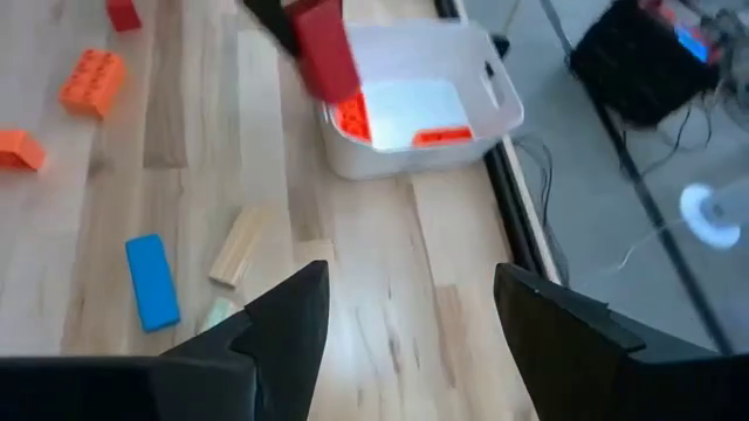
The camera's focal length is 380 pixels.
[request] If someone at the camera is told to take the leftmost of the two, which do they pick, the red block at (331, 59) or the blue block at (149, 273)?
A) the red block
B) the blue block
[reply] B)
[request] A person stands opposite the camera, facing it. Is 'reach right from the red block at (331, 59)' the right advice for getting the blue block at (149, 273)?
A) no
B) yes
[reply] B)
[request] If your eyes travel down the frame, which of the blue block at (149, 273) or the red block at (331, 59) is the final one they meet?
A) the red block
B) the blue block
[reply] B)
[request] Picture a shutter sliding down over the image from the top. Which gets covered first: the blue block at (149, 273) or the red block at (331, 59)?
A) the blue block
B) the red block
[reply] B)
